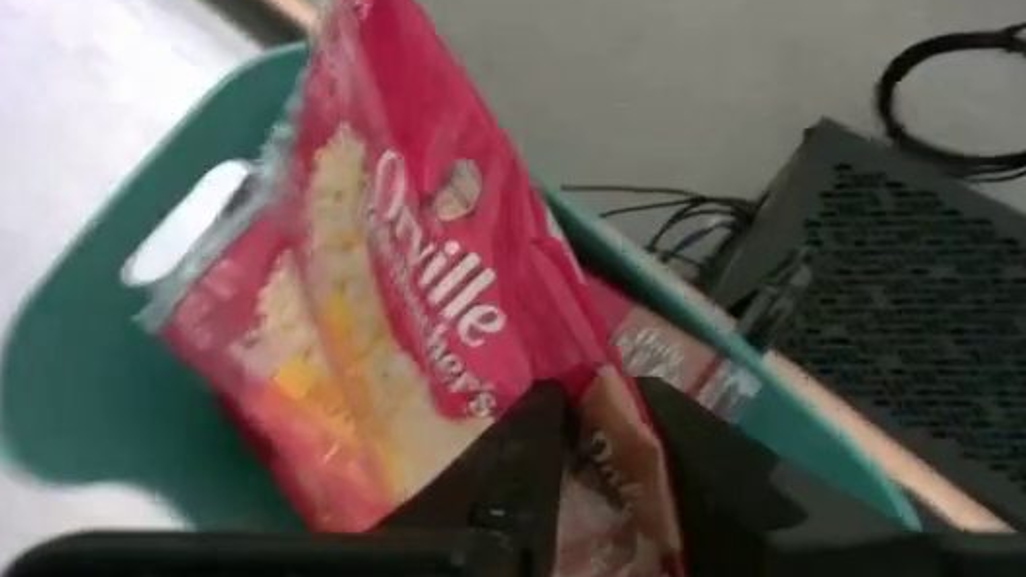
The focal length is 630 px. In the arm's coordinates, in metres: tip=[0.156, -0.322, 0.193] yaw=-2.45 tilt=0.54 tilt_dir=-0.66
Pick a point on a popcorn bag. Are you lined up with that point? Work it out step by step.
Popcorn bag: pixel (601, 451)
Going straight down, the gripper lands at: (591, 403)
Gap right in the image ≈ 0.001 m
Gap up in the image ≈ -0.008 m
Image right, in the arm's axes = (cos(yaw), sin(yaw)) = (cos(-2.45), sin(-2.45)) = (-0.770, -0.638)
Image up, in the arm's axes = (-sin(yaw), cos(yaw)) = (0.638, -0.770)
Move = gap right × image right + gap up × image up = 0.001 × (-0.770, -0.638) + (-0.008) × (0.638, -0.770) = (-0.006, 0.006) m
New position = tip + move = (0.156, -0.322) + (-0.006, 0.006) = (0.150, -0.316) m
Distance to move = √((-0.006)² + 0.006²) = 0.008 m
Lined up (within 0.02 m)? 0.008 < 0.02, so yes
